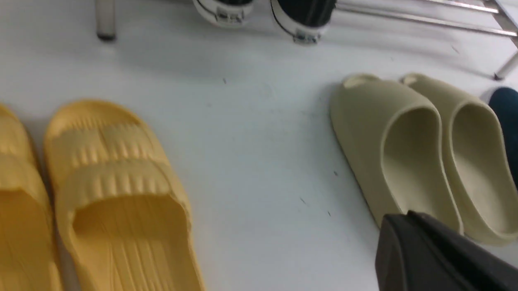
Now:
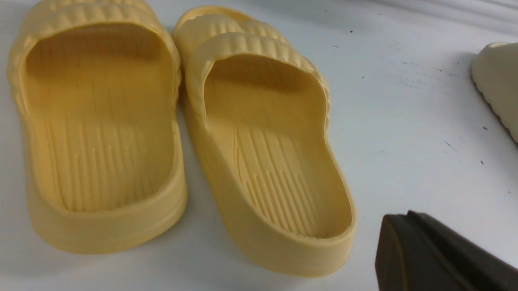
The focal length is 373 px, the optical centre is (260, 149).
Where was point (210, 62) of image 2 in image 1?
[71, 212]
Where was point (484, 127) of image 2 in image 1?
[335, 172]
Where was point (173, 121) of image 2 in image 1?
[50, 263]
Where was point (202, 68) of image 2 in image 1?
[66, 218]
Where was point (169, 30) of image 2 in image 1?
[39, 131]
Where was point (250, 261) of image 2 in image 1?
out of view
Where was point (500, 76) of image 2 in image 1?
[348, 121]
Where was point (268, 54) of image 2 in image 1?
[123, 192]
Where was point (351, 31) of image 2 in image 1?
[224, 84]
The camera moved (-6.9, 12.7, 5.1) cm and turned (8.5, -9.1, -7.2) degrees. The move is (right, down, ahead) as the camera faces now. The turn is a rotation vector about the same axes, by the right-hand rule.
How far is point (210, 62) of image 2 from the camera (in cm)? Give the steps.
Match in image 1: (71, 212)
Lens distortion: small
With the camera's turn undone = (71, 212) rotated by (-8.5, 9.1, 7.2) degrees = (126, 244)
Parallax in y = 244 - 62 = 182 px
Pixels from centre = 244 - 149 = 95 px
Depth = (focal length · move down - pixels from centre · move ahead) / parallax = (373 · 12.7 - 95 · 5.1) / 182 = (4737.1 - 484.5) / 182 = 4252.6 / 182 = 23.4 cm
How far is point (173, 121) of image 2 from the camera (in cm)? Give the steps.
Match in image 1: (50, 263)
Lens distortion: small
With the camera's turn undone = (50, 263) rotated by (-8.5, 9.1, 7.2) degrees = (99, 292)
Parallax in y = 292 - 121 = 171 px
Pixels from centre = 292 - 149 = 143 px
Depth = (focal length · move down - pixels from centre · move ahead) / parallax = (373 · 12.7 - 143 · 5.1) / 171 = (4737.1 - 729.3) / 171 = 4007.8 / 171 = 23.4 cm
